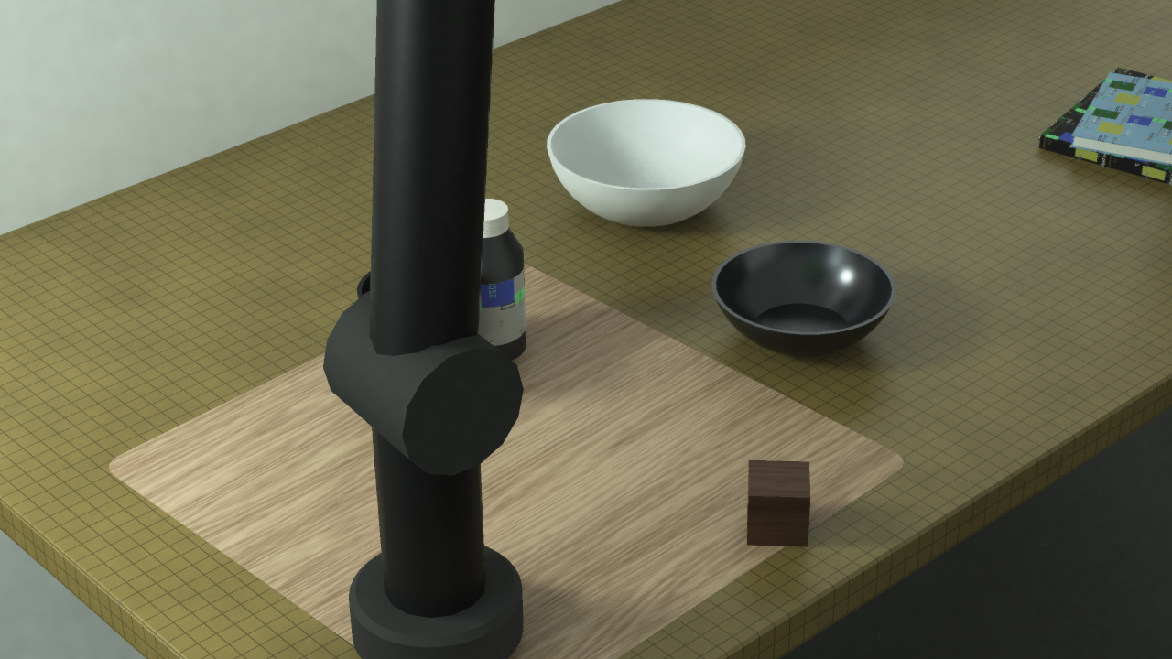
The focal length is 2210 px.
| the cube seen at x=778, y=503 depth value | 1.3 m |
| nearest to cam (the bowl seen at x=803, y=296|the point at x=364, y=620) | the point at x=364, y=620 |
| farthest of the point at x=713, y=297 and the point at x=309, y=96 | the point at x=309, y=96 |
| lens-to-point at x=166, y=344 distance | 1.5 m |
